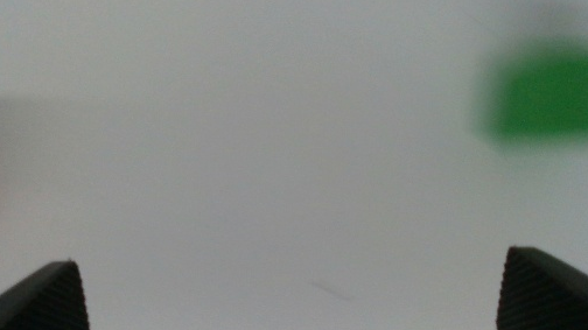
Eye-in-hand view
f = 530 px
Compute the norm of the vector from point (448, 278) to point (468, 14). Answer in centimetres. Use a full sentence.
Measured point to point, point (448, 278) and point (468, 14) are 15.0 cm apart.
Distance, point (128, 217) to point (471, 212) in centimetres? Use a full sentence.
Going straight from point (128, 217) to point (471, 212) covers 19.2 cm.
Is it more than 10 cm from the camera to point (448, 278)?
yes
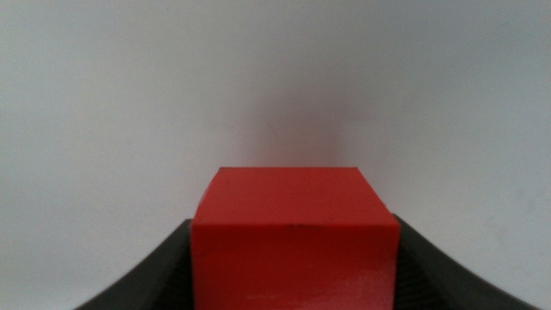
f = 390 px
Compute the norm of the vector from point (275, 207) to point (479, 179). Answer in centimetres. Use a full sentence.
Measured point to point, point (275, 207) and point (479, 179) are 9.1 cm apart.
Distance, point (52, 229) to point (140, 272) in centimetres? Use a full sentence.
Going straight from point (52, 229) to point (140, 272) covers 7.7 cm.
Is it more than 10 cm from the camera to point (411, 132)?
yes
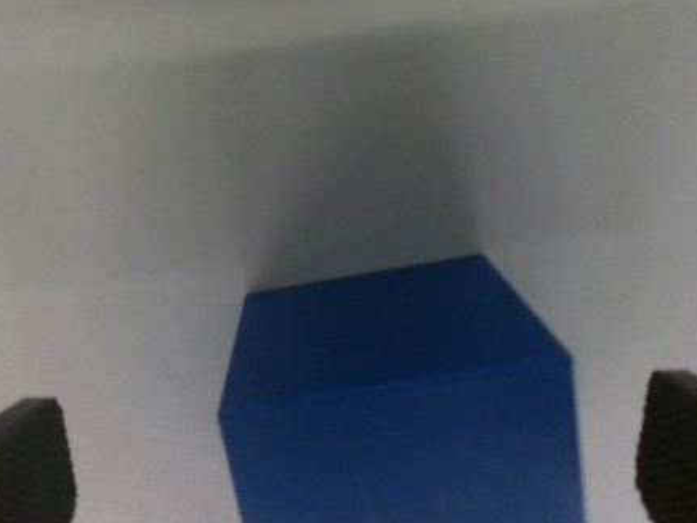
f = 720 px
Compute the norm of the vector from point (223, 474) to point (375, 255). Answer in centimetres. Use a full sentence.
Measured point to point, point (223, 474) and point (375, 255) are 6.2 cm apart.
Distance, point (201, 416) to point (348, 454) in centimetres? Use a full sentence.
Going straight from point (201, 416) to point (348, 454) covers 6.9 cm.
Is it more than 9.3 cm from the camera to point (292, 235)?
yes
